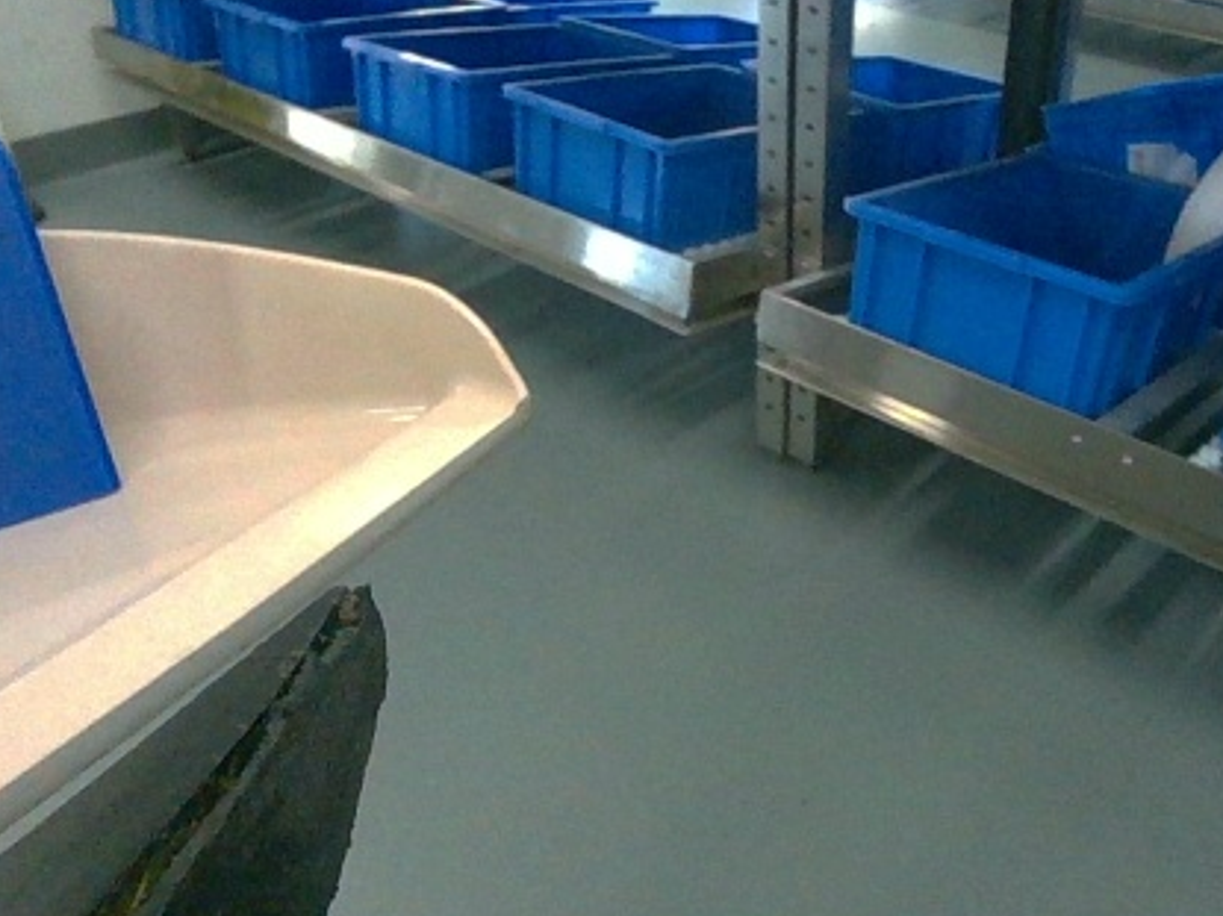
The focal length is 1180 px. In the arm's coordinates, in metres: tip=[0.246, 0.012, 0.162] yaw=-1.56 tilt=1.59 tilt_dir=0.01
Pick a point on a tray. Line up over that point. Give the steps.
Tray: pixel (231, 407)
Spot straight below the gripper: below the image
Offset right in the image ≈ -0.143 m
Offset up in the image ≈ 0.179 m
Image right, in the arm's axes = (cos(yaw), sin(yaw)) = (cos(-1.56), sin(-1.56)) = (0.011, -1.000)
Image up, in the arm's axes = (-sin(yaw), cos(yaw)) = (1.000, 0.011)
Move = offset right · image right + offset up · image up = -0.143 · (0.011, -1.000) + 0.179 · (1.000, 0.011) = (0.177, 0.145) m
New position = tip + move = (0.246, 0.012) + (0.177, 0.145) = (0.423, 0.157) m
Distance to move = √(0.177² + 0.145²) = 0.229 m
Lined up before moving (within 0.02 m)? 0.229 ≥ 0.02, so no
